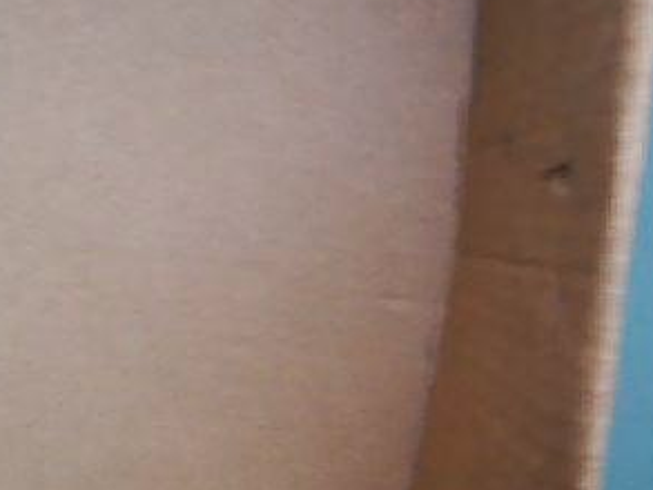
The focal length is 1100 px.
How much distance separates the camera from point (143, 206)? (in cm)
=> Approximately 25.0 centimetres
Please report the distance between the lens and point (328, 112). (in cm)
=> Approximately 25.2 centimetres
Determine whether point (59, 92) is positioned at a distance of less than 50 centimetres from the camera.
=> Yep
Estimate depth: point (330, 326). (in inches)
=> Approximately 9.9 inches
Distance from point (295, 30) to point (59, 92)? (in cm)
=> Approximately 5.4 centimetres
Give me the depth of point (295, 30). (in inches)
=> Approximately 10.0 inches
